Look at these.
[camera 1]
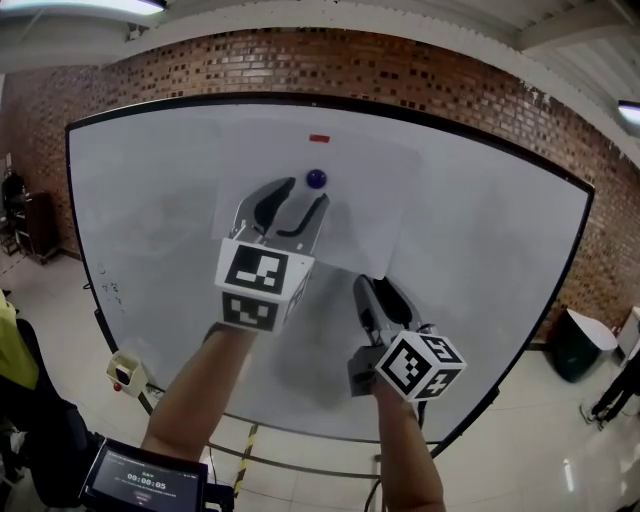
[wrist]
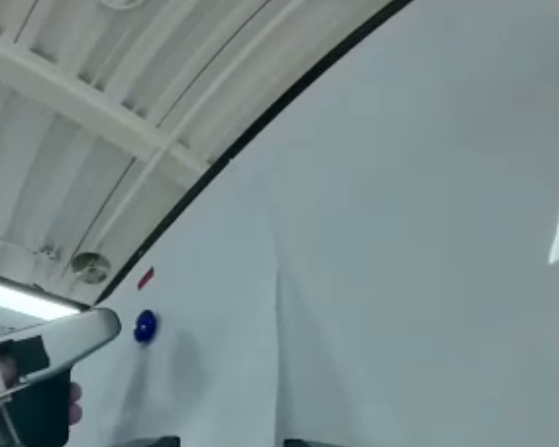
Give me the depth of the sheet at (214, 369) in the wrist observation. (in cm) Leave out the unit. 15.5
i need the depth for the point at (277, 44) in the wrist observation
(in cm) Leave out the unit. 130.8
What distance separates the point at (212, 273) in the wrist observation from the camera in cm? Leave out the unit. 20.4
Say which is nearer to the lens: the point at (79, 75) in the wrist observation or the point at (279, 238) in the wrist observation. point at (279, 238) in the wrist observation
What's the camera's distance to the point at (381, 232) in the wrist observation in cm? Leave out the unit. 14.1
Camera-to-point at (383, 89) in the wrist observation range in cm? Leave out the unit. 19.4
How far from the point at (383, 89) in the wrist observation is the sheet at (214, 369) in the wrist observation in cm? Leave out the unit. 20.6
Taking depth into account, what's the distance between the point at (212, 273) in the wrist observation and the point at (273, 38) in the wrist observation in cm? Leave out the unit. 138.5
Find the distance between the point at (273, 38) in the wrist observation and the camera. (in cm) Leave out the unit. 128.7
